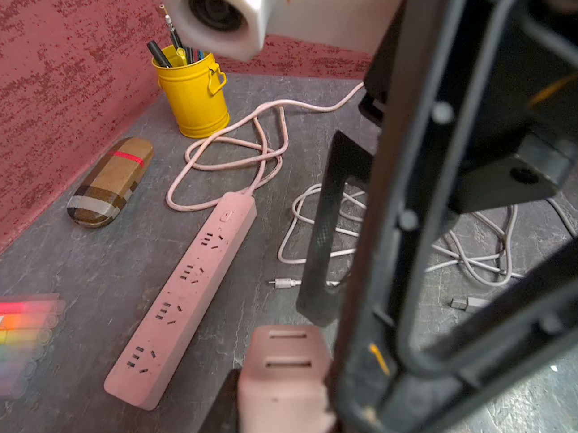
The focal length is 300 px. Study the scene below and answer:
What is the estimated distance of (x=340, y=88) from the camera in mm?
581

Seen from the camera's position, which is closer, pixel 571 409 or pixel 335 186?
pixel 335 186

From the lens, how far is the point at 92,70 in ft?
1.654

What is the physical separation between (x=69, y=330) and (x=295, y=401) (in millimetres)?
352

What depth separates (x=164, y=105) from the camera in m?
0.606

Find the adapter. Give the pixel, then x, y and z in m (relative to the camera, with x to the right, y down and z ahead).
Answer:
(286,400), at (-0.001, 0.040, 0.071)

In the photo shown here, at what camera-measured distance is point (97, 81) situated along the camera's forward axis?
51.6 cm

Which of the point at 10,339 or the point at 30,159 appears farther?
the point at 30,159

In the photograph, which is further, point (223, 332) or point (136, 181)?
point (136, 181)

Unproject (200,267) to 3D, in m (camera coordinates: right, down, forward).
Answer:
(-0.094, 0.051, 0.322)

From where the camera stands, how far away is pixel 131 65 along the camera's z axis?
581 millimetres

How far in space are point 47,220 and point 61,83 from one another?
0.200 m

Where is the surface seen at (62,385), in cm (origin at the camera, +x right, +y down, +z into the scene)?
(-21.6, 15.1, 28.7)

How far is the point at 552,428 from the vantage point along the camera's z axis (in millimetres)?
234

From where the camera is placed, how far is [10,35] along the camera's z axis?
38.9cm

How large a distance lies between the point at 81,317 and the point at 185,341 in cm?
13.5

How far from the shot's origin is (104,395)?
0.278 metres

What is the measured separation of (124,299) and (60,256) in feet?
0.408
